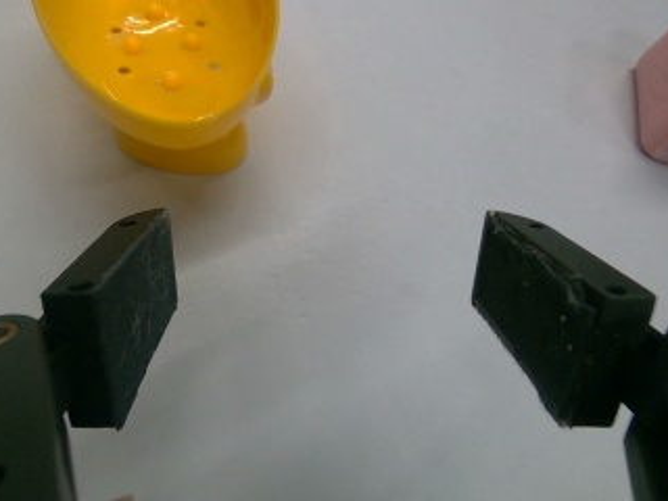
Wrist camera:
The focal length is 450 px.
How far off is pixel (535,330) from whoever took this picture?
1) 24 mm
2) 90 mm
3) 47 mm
2
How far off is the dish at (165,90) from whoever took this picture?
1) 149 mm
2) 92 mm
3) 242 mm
1
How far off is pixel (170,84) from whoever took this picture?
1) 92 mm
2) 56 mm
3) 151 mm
3
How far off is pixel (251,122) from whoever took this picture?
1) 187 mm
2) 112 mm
1
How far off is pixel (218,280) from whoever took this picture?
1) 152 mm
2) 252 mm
1
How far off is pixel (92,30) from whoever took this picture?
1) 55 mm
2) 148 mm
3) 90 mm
2
